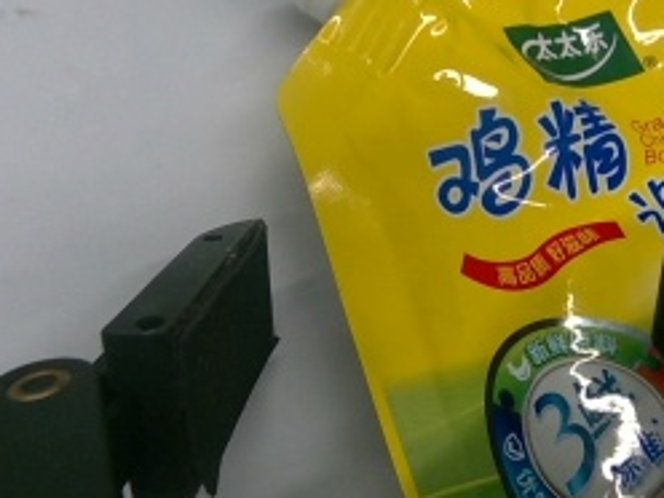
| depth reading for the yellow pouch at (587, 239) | 0.11 m. |
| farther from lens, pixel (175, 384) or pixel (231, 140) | Pixel (231, 140). |
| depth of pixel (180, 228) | 0.12 m. |
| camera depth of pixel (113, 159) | 0.12 m. |
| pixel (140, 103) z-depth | 0.13 m. |
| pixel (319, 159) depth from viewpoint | 0.11 m. |
